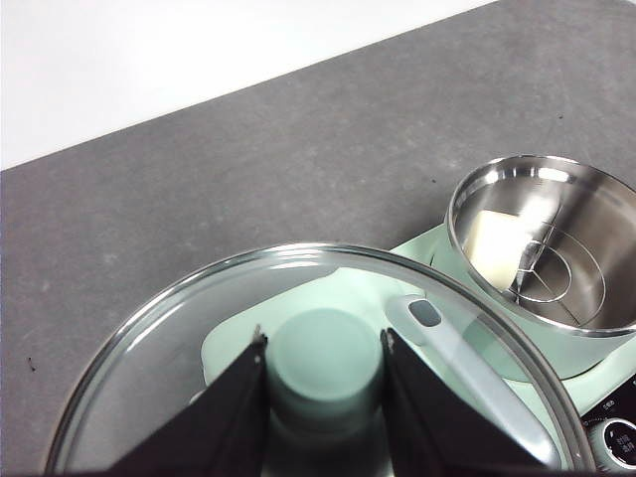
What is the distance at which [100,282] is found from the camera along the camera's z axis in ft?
1.49

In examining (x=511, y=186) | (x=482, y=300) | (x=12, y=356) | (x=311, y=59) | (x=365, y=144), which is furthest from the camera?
(x=311, y=59)

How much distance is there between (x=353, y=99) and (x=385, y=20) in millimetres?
170

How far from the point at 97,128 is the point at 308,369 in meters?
0.58

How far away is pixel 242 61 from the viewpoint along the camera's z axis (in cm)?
61.8

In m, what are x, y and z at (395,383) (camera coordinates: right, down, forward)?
(0.015, 0.031, 0.098)

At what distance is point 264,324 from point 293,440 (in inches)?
2.63

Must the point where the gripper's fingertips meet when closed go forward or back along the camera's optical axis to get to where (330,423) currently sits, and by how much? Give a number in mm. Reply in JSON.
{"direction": "back", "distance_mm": 23}

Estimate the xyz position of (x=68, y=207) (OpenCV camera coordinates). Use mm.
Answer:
(-291, -36, 514)

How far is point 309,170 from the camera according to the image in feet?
1.82

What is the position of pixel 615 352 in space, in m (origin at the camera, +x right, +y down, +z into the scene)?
(0.229, 0.090, 0.358)

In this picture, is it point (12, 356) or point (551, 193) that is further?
point (12, 356)

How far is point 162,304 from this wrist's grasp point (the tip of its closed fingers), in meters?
0.07

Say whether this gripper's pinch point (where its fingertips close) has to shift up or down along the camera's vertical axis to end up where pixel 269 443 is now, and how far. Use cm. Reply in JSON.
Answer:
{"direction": "down", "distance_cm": 2.0}

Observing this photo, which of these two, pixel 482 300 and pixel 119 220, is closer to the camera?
pixel 482 300

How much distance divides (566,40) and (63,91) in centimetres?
74.2

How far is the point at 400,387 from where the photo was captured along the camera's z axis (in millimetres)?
92

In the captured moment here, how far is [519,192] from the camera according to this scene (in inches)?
14.21

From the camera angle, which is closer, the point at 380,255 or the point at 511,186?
the point at 380,255

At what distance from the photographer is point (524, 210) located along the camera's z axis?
37.1cm

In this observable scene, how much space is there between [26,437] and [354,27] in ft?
2.12

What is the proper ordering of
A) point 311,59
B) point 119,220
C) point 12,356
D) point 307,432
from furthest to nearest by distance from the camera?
1. point 311,59
2. point 119,220
3. point 12,356
4. point 307,432

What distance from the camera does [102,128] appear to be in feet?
1.90

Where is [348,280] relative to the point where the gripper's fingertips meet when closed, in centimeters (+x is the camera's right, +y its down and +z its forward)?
(0.8, -1.3, 5.7)

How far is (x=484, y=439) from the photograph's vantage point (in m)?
0.07

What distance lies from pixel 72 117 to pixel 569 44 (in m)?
0.74

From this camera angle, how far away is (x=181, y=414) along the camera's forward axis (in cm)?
8.3
